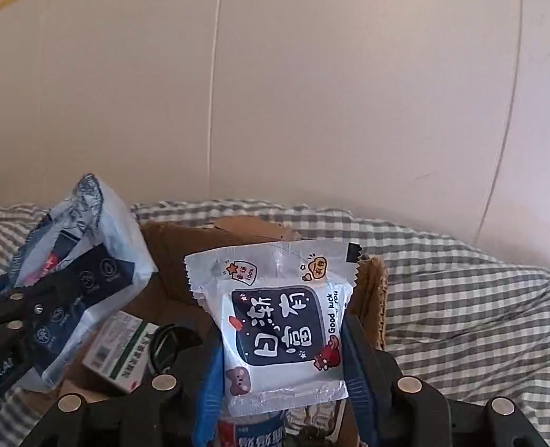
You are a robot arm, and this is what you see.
which nearer the spot at pixel x=379, y=337 vs the spot at pixel x=165, y=217 ... the spot at pixel x=379, y=337
the spot at pixel x=447, y=387 depth from viewpoint ... 28.1 cm
the spot at pixel x=483, y=160–the spot at pixel x=93, y=416 distance ... 45.6 cm
deeper of the spot at pixel x=283, y=181 and the spot at pixel x=93, y=416 ... the spot at pixel x=283, y=181
